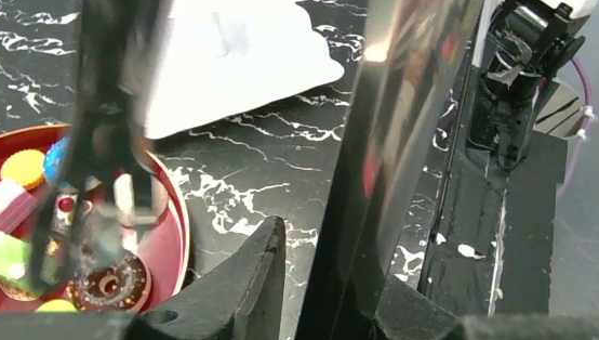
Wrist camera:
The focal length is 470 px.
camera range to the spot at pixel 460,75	59.6 cm
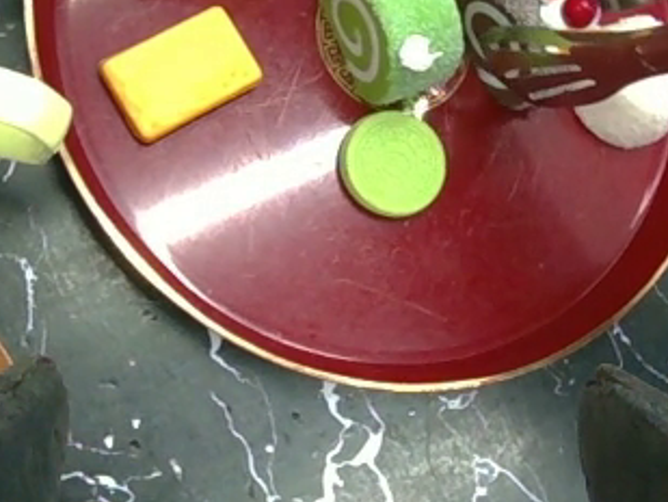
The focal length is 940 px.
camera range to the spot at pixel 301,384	37.7 cm
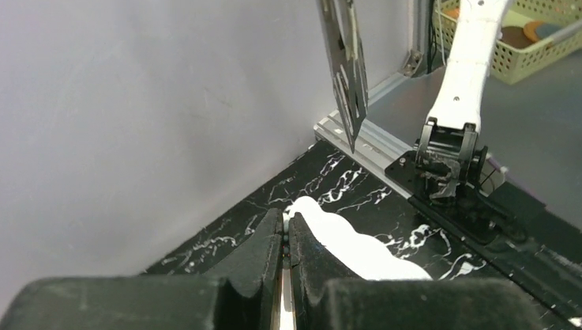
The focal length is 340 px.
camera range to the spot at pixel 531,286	42.8 cm
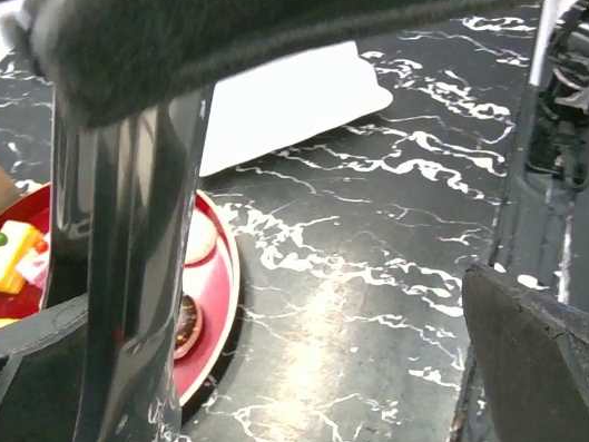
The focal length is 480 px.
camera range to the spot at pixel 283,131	56.3 cm
